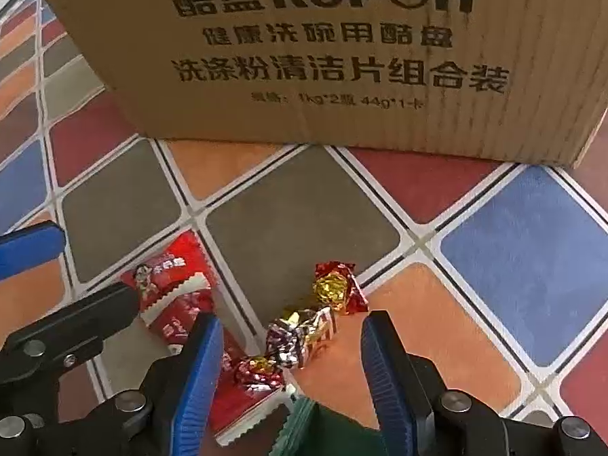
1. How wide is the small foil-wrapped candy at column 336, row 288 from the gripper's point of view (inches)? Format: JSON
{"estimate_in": 0.7}
